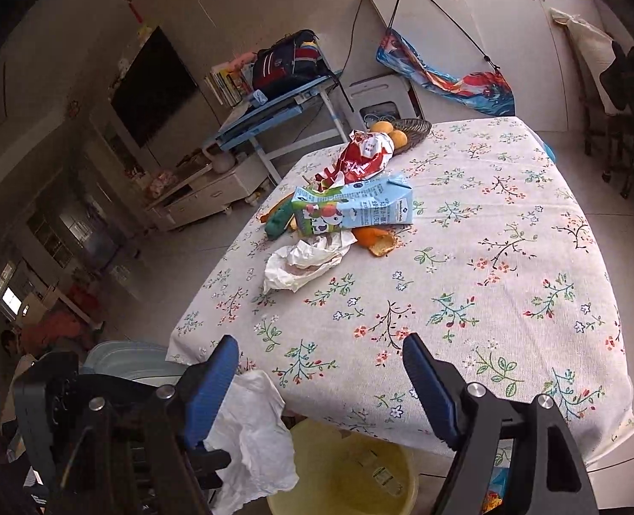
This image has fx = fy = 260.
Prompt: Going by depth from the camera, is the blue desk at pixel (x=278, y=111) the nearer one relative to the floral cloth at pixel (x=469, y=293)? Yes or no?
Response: no

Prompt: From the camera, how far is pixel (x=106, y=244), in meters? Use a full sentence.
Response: The distance from the camera to pixel (x=106, y=244) is 3.515 m.

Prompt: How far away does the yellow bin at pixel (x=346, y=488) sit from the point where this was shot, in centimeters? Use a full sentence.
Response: The depth of the yellow bin at pixel (x=346, y=488) is 35.1 cm.

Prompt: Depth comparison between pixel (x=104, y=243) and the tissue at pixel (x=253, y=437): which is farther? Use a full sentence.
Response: Comparing the tissue at pixel (x=253, y=437) and pixel (x=104, y=243), the more distant object is pixel (x=104, y=243).

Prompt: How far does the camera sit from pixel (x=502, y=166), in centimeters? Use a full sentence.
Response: The range from the camera to pixel (x=502, y=166) is 25.9 cm.

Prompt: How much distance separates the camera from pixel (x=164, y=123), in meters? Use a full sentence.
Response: Along the camera's viewing axis, pixel (x=164, y=123) is 1.900 m out.

